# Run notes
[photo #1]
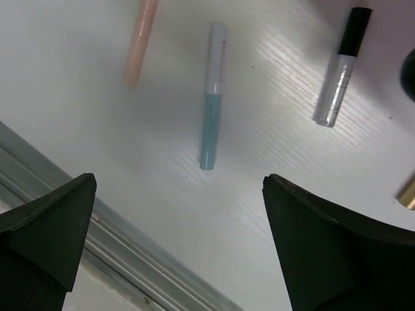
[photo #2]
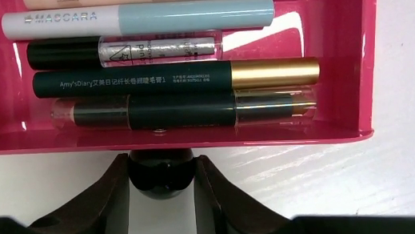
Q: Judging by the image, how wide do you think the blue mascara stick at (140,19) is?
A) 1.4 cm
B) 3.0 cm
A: A
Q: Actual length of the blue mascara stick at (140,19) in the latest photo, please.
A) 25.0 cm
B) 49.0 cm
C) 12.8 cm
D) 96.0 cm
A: C
